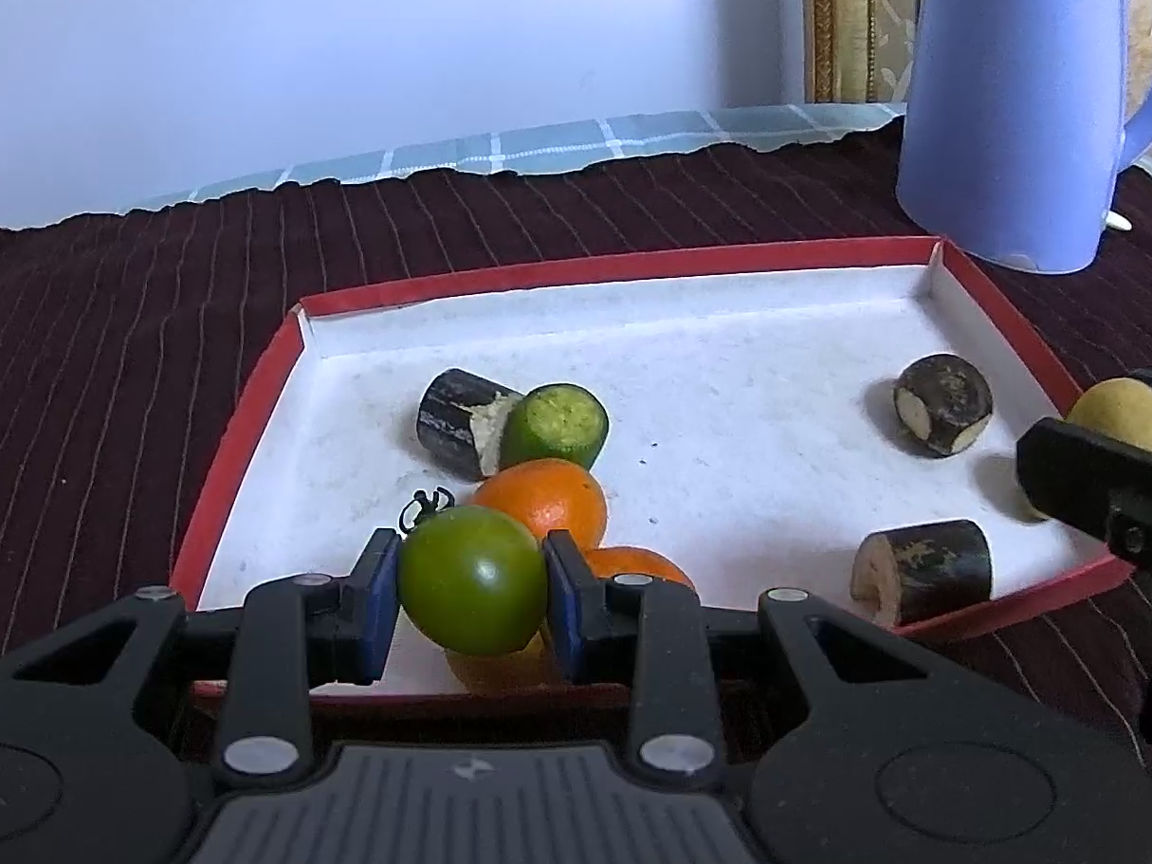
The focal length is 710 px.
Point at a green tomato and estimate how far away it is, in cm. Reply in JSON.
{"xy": [469, 564], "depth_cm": 13.0}
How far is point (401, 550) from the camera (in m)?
0.140
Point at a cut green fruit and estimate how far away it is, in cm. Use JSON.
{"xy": [559, 423], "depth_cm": 23.6}
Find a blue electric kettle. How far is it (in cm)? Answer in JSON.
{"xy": [1017, 145], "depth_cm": 28.7}
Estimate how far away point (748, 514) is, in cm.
22.7
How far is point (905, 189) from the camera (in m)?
0.375
